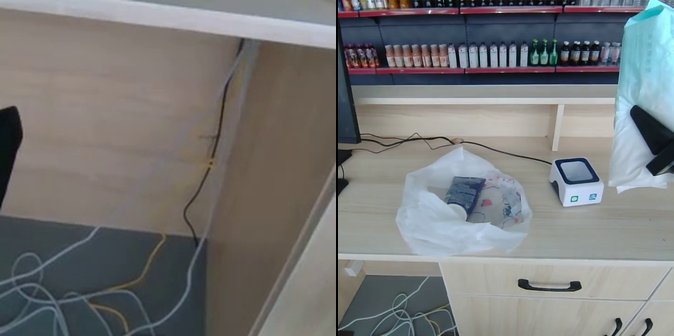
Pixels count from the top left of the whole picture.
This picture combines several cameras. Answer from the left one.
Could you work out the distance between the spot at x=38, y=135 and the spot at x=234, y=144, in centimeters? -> About 47.8 cm.
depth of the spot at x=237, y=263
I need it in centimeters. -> Its depth is about 94.0 cm.
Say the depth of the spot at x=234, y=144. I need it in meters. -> That's 1.077 m.
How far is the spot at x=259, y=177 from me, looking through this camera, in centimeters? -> 82.8 cm.
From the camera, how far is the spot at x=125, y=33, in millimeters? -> Roughly 955 mm from the viewpoint.
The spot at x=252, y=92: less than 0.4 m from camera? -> No.
